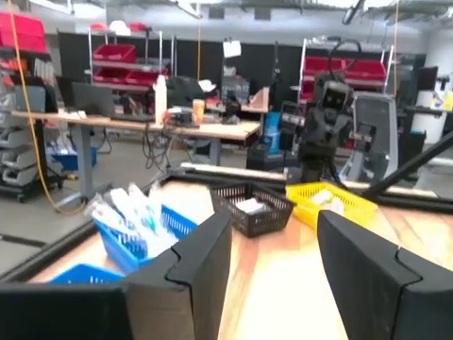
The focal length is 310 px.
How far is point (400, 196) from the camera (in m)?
0.76
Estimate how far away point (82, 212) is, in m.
2.58
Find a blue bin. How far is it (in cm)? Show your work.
Pixel: (83, 274)
Endpoints: (60, 274), (119, 274)
Span in pixels = 119 - 60 = 59 px
Actual span: about 6.1 cm
Depth = focal length * actual span / span in pixels = 310 * 6.1 / 59 = 32.1 cm
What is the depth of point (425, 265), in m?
0.06
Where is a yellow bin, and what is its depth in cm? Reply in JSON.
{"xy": [301, 212], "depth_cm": 61.5}
